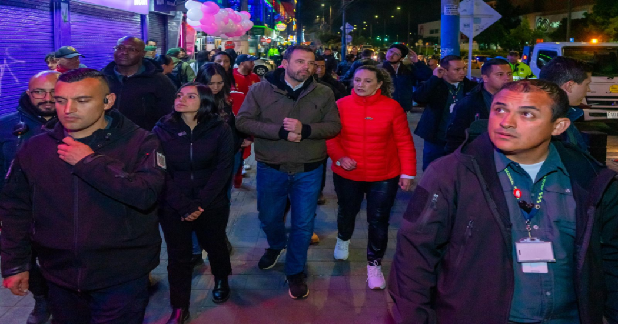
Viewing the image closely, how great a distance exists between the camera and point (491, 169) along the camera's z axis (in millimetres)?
2115

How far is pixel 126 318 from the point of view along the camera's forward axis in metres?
2.74

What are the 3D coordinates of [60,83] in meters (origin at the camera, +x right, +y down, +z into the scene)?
(-1.28, -0.40, 2.59)

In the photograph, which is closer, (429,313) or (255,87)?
(429,313)

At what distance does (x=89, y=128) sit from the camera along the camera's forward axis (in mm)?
2670

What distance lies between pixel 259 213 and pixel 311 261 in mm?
862

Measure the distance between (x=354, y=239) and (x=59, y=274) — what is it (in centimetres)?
362

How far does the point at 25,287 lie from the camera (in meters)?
2.76

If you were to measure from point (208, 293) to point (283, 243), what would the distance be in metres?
0.91

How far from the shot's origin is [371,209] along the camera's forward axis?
4.57m

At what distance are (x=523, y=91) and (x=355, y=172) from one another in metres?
2.45

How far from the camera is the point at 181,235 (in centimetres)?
386

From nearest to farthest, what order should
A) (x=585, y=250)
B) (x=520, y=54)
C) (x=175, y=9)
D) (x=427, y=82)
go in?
1. (x=585, y=250)
2. (x=427, y=82)
3. (x=175, y=9)
4. (x=520, y=54)

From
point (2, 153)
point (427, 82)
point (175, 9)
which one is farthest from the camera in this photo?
point (175, 9)

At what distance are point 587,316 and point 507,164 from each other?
2.28ft

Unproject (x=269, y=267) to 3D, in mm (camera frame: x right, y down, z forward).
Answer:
(-394, 1051, 4969)

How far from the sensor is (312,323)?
396 centimetres

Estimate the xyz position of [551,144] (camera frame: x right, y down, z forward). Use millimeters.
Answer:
(1118, -81, 2307)

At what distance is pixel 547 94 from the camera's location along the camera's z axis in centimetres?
216

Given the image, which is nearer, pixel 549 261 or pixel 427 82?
pixel 549 261

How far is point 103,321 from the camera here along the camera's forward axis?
107 inches

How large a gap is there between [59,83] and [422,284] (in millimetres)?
2063

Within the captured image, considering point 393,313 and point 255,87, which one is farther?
point 255,87
